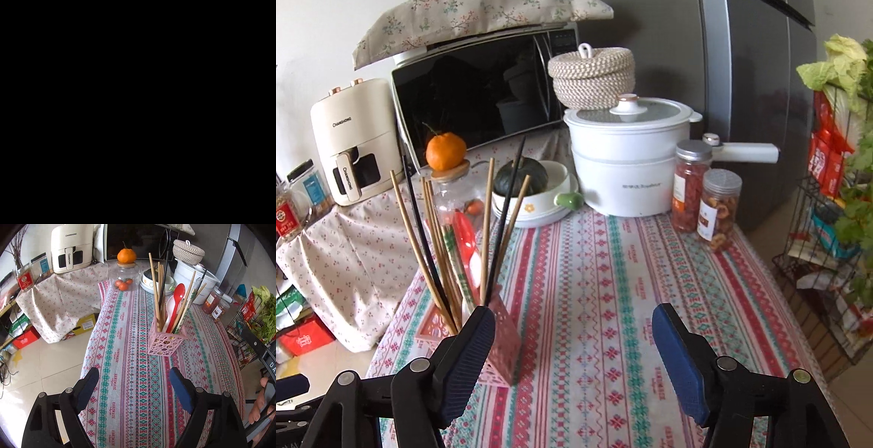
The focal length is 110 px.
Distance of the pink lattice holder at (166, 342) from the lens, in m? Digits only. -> 0.242
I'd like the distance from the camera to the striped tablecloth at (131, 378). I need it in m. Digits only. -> 0.250
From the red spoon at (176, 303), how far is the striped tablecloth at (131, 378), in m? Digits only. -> 0.215
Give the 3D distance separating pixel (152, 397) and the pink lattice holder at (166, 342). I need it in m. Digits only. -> 0.139
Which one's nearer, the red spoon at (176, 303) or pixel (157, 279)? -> red spoon at (176, 303)
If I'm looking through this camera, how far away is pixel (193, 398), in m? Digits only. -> 0.064
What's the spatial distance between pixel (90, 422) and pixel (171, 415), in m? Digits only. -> 0.194
